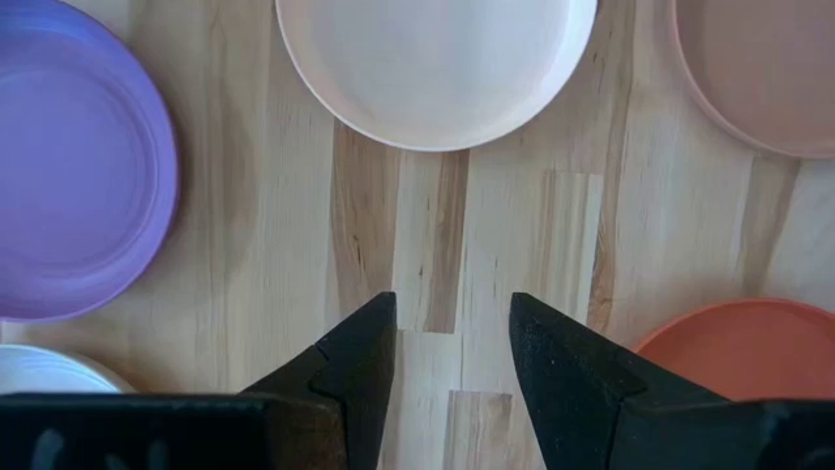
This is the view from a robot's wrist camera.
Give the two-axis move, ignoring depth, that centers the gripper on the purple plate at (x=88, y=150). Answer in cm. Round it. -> Left 23 centimetres, up 2 centimetres
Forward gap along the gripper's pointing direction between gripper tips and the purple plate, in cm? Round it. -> 18 centimetres
